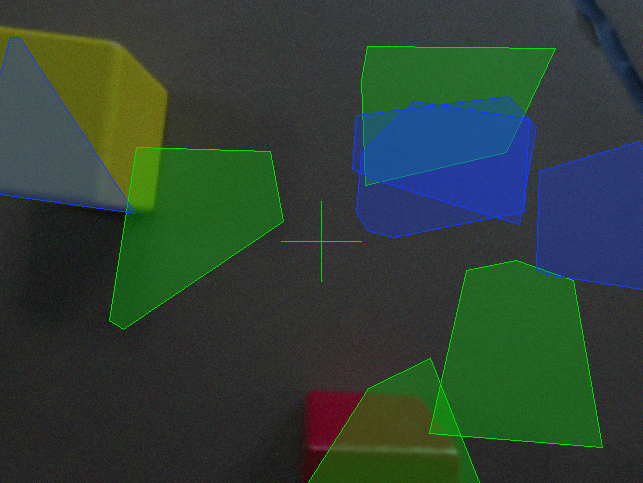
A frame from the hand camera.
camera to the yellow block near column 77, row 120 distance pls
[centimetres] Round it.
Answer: 14 cm
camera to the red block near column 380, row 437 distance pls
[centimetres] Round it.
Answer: 15 cm
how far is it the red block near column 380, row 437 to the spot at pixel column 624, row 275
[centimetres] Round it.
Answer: 13 cm
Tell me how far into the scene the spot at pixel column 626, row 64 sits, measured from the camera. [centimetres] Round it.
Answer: 20 cm
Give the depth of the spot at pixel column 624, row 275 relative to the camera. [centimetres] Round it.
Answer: 20 cm
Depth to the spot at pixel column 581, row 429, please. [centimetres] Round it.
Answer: 20 cm
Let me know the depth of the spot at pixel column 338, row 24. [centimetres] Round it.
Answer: 19 cm
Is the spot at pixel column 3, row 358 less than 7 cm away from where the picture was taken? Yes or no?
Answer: no
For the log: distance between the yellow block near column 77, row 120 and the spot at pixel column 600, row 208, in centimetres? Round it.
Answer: 20 cm
